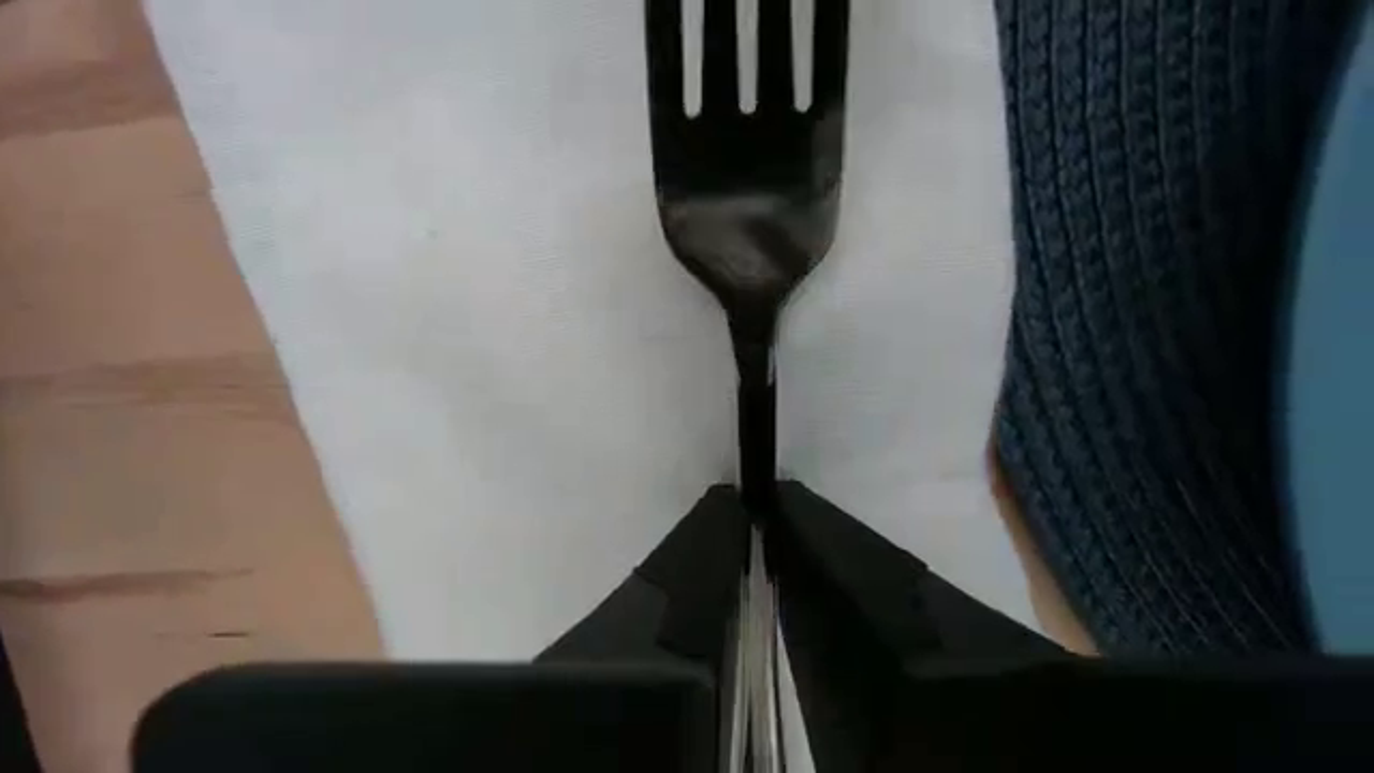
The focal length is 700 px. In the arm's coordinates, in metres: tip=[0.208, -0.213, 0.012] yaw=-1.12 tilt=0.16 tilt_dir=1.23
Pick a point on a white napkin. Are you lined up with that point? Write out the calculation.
White napkin: pixel (454, 303)
Where the gripper would land: (759, 483)
Gap right in the picture ≈ -0.055 m
Gap up in the picture ≈ 0.031 m
Picture right, in the arm's axes = (cos(yaw), sin(yaw)) = (cos(-1.12), sin(-1.12)) = (0.436, -0.900)
Picture up, in the arm's axes = (-sin(yaw), cos(yaw)) = (0.900, 0.436)
Move = gap right × picture right + gap up × picture up = -0.055 × (0.436, -0.900) + 0.031 × (0.900, 0.436) = (0.004, 0.063) m
Target = tip + move = (0.208, -0.213) + (0.004, 0.063) = (0.212, -0.150) m
Length of the move = √(0.004² + 0.063²) = 0.063 m
Lined up (within 0.02 m)? 0.063 ≥ 0.02, so no
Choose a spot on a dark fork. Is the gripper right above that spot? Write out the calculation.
Dark fork: pixel (746, 196)
Where the gripper would land: (759, 483)
Gap right in the picture ≈ -0.002 m
Gap up in the picture ≈ 0.049 m
Picture right, in the arm's axes = (cos(yaw), sin(yaw)) = (cos(-1.12), sin(-1.12)) = (0.436, -0.900)
Picture up, in the arm's axes = (-sin(yaw), cos(yaw)) = (0.900, 0.436)
Move = gap right × picture right + gap up × picture up = -0.002 × (0.436, -0.900) + 0.049 × (0.900, 0.436) = (0.043, 0.023) m
Target = tip + move = (0.208, -0.213) + (0.043, 0.023) = (0.251, -0.190) m
Length of the move = √(0.043² + 0.023²) = 0.049 m
Lined up (within 0.02 m)? 0.049 ≥ 0.02, so no
